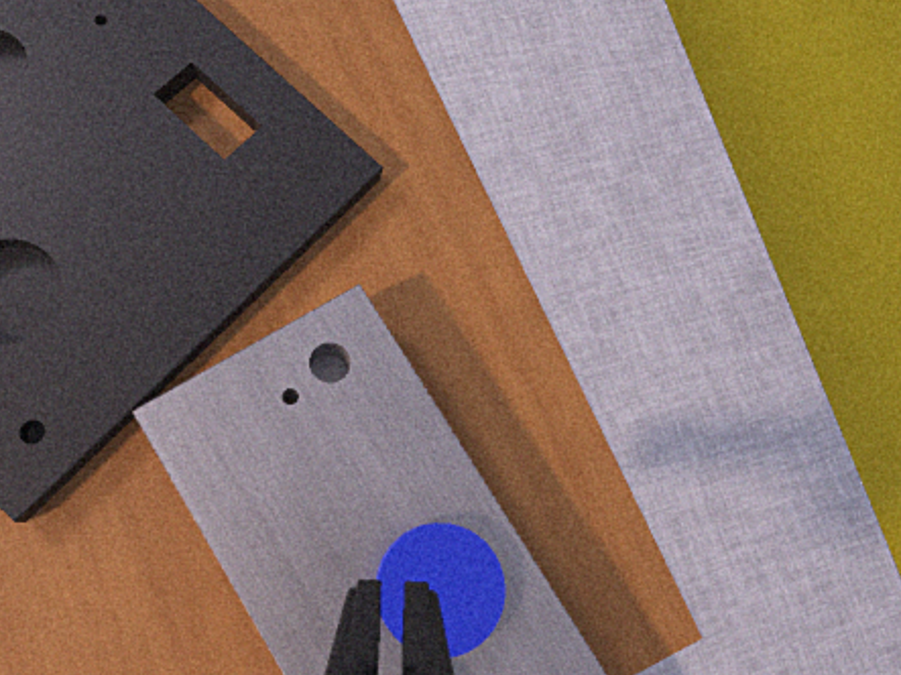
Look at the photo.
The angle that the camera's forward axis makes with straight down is 18 deg.
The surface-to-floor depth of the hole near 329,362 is 0.021 meters.
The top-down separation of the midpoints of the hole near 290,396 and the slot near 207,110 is 0.121 meters.
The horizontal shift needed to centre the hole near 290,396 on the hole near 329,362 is 0.018 meters.
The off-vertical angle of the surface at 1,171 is 90 deg.
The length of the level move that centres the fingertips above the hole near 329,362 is 0.076 meters.
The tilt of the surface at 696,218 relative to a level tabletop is 0 deg.
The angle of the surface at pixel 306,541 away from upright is 90 deg.
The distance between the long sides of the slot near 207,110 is 0.021 meters.
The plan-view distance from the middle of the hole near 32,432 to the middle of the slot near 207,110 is 0.138 meters.
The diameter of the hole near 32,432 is 0.009 meters.
